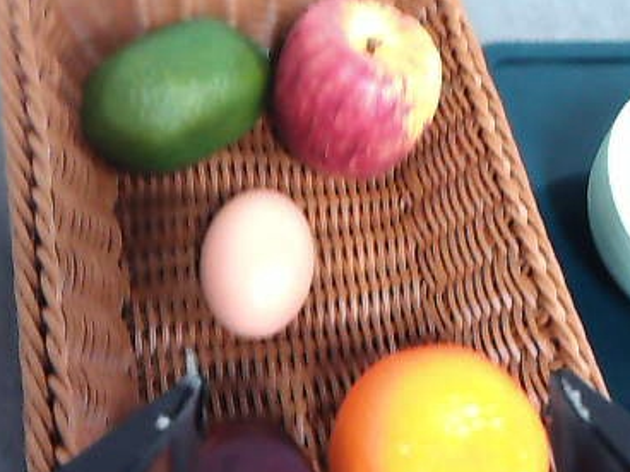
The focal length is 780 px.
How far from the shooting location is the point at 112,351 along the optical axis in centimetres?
29.1

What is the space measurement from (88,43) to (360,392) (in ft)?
0.63

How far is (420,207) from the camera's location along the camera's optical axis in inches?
14.18

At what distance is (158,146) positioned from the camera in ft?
1.01

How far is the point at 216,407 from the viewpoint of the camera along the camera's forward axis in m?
0.31

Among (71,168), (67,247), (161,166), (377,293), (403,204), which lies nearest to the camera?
(67,247)

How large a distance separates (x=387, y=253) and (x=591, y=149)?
0.15 m

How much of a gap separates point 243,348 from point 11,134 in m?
0.12

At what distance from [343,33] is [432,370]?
0.14m

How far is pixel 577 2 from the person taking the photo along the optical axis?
476 mm

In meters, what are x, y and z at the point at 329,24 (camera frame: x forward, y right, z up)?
(0.315, 0.006, 0.086)

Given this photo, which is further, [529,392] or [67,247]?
[529,392]

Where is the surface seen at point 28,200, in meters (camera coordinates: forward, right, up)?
(0.272, -0.096, 0.012)

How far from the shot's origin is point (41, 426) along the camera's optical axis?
24.3cm

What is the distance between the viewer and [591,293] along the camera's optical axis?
1.265 ft

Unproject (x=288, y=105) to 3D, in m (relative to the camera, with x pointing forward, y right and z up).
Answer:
(0.325, -0.011, 0.055)

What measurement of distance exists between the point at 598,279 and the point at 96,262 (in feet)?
0.80

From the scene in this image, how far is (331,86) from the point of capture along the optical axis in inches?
12.10

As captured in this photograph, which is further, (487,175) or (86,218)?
(487,175)

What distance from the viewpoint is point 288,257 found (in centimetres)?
30.0

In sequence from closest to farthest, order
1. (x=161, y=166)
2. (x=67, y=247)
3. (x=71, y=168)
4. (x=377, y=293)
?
1. (x=67, y=247)
2. (x=71, y=168)
3. (x=161, y=166)
4. (x=377, y=293)

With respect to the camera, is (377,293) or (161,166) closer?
(161,166)

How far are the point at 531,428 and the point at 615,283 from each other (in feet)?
0.50
